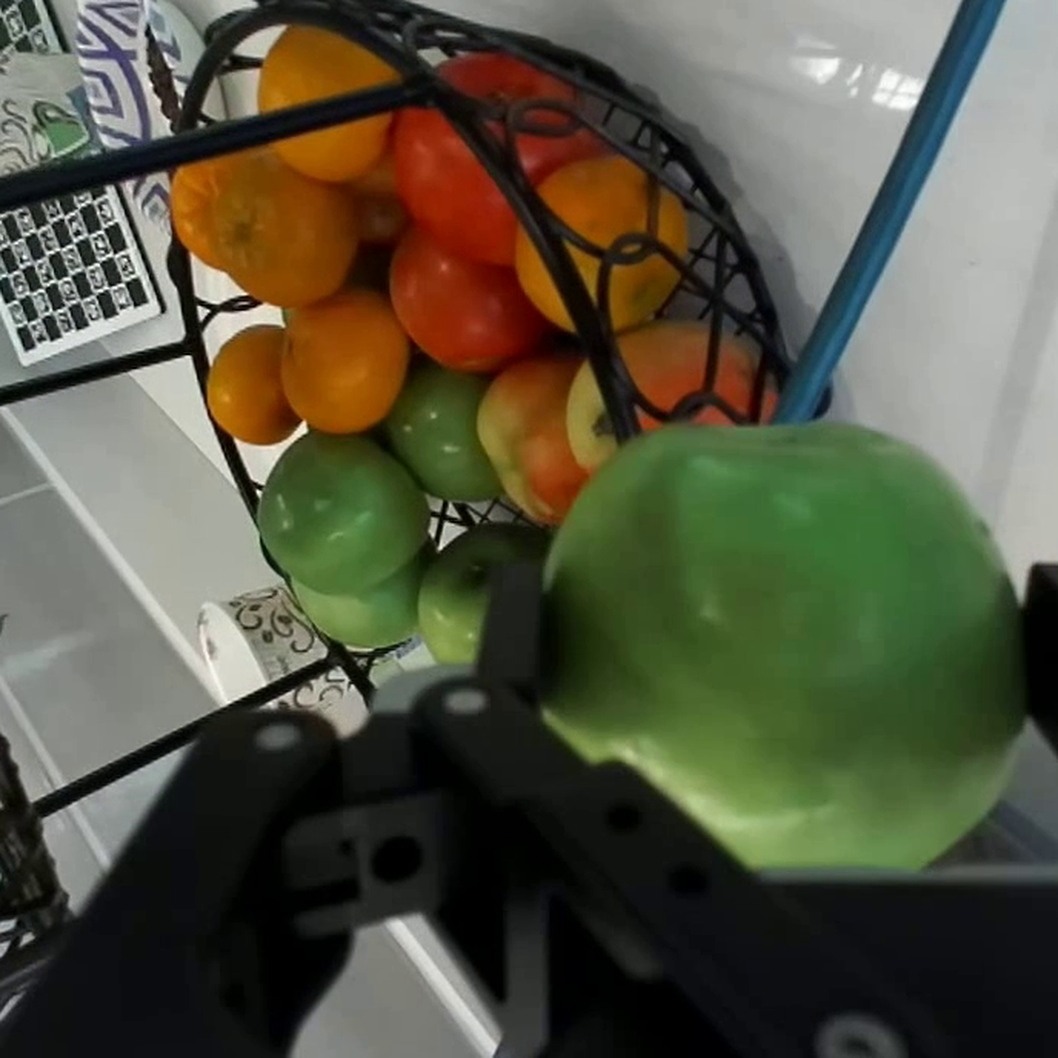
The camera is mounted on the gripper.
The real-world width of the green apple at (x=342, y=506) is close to 65 mm.
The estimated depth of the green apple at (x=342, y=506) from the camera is 441 mm.
